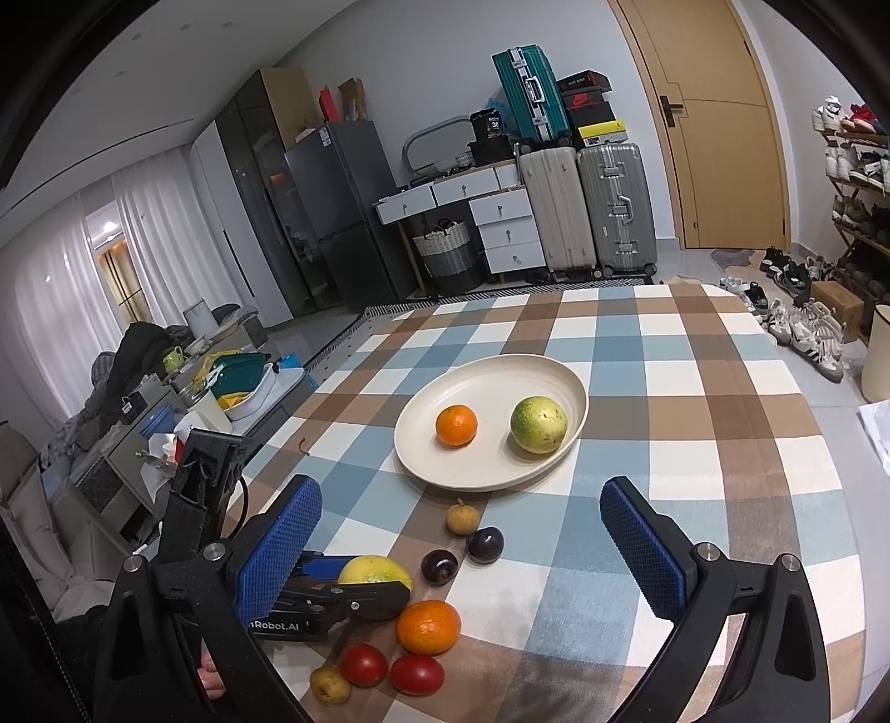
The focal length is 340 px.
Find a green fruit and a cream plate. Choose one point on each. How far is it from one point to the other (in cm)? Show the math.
Green fruit: at (538, 424), depth ≈ 28.5 cm
Cream plate: at (573, 383), depth ≈ 35.4 cm
Offset in the image plane ≈ 6.5 cm
Depth offset = 35.4 − 28.5 = 6.9 cm
Straight-line distance = √(offset in the image plane² + depth offset²) = √(6.5² + 6.9²) = 9.5 cm
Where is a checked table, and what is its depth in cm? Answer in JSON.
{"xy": [695, 390], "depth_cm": 31.0}
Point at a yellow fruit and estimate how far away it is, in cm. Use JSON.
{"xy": [374, 569], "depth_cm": 20.0}
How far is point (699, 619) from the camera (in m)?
0.044
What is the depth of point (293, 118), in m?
1.956
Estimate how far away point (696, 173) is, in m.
1.567
